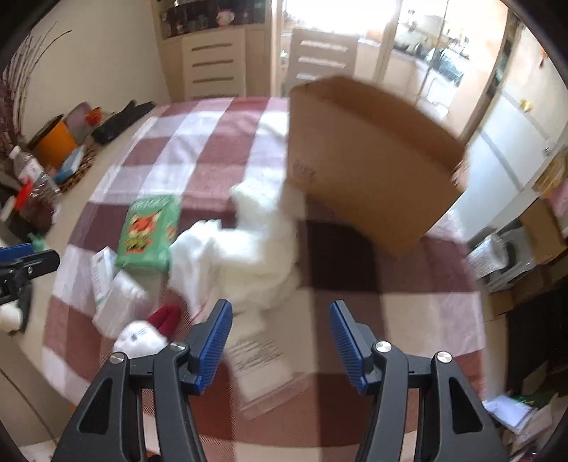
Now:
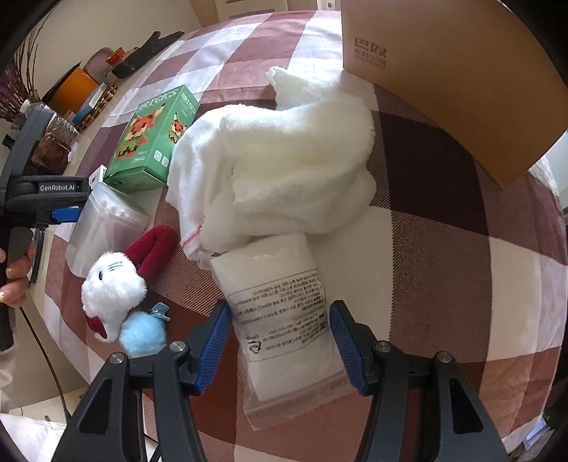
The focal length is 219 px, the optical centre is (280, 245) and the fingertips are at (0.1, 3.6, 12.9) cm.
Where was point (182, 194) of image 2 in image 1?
[188, 289]
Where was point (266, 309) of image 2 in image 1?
[245, 349]
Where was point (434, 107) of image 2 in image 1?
[345, 208]
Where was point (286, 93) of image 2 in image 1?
[243, 211]
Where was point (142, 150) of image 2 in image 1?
[150, 250]
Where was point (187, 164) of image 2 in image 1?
[189, 269]
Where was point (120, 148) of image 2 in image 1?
[127, 241]
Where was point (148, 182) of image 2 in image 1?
[152, 271]
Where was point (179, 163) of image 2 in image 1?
[181, 266]
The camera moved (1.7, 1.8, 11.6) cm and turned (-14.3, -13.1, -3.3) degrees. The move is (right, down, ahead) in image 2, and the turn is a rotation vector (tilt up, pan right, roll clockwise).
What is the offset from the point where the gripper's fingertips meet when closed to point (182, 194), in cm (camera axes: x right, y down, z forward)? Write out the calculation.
In image 1: (188, 289)
Lens distortion: small
Corrected for the turn = (188, 289) rotated by (14.3, 13.1, 3.3) degrees = (243, 229)
Disparity in x = 243 - 182 = 61 px
Pixels from centre = 243 - 280 = -37 px
Depth = (focal length * move right - pixels from centre * move ahead) / disparity = (219 * 1.7 - (-37) * 11.6) / 61 = (372.3 - (-429.2)) / 61 = 801.5 / 61 = 13.1 cm
Right of the camera ~ -6.4 cm
Down from the camera ~ -3.3 cm
Offset = (right, down, depth) - fingertips = (-6.4, -3.3, 13.1) - (0.1, 3.6, 12.9) = (-6.5, -6.9, 0.2) cm
Is that point where the fingertips would close? no
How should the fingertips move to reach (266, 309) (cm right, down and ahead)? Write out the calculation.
In image 1: (245, 349)
Lens distortion: too large to triangulate
Depth ~ 11.0 cm
Right of the camera ~ -0.7 cm
Down from the camera ~ 3.4 cm
Offset = (right, down, depth) - fingertips = (-0.7, 3.4, 11.0) - (0.1, 3.6, 12.9) = (-0.8, -0.2, -1.9) cm
Is that point where the fingertips would close? yes
